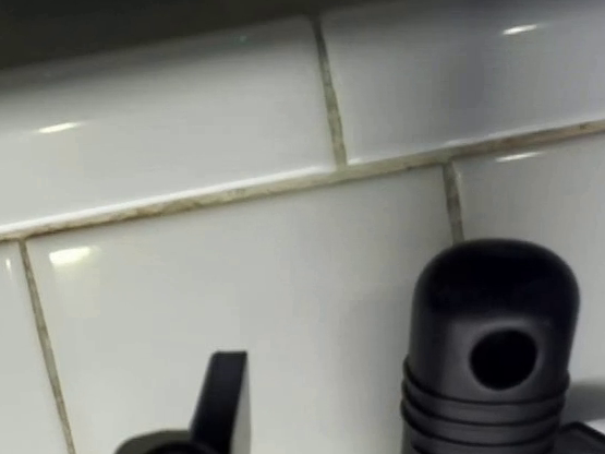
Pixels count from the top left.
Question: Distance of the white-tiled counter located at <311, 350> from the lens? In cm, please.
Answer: approximately 21.5 centimeters

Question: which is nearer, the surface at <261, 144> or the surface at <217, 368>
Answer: the surface at <217, 368>

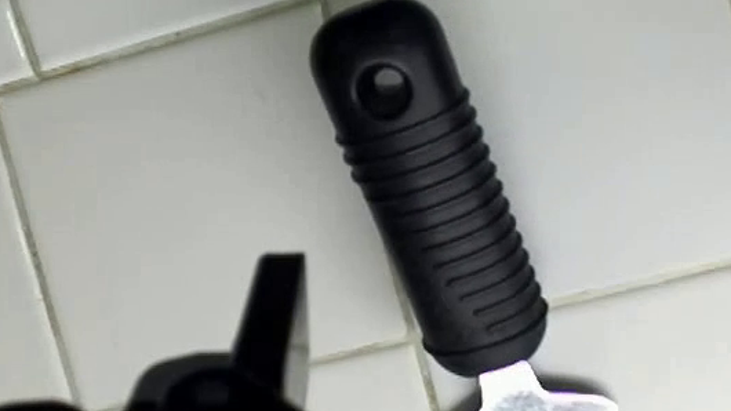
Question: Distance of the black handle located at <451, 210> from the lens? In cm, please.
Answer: approximately 25.3 centimeters

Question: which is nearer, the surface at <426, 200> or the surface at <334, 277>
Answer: the surface at <426, 200>

